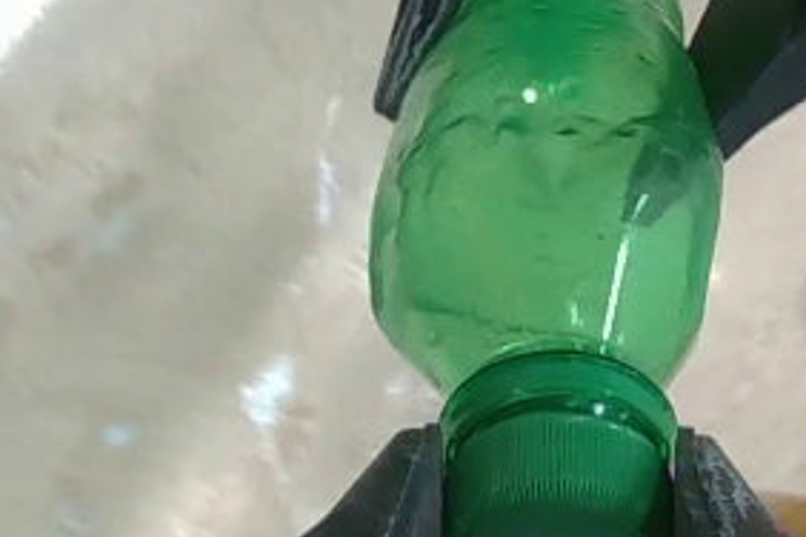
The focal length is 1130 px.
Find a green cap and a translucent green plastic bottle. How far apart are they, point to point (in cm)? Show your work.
Green cap: at (558, 435), depth ≈ 13.3 cm
Translucent green plastic bottle: at (544, 221), depth ≈ 16.1 cm
Difference across the image ≈ 2.8 cm
Depth difference = 16.1 - 13.3 = 2.8 cm
Distance = √(difference across the image² + depth difference²) = √(2.8² + 2.8²) = 4.0 cm
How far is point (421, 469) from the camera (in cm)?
12.8
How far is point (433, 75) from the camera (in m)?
0.188
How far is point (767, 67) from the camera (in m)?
0.201
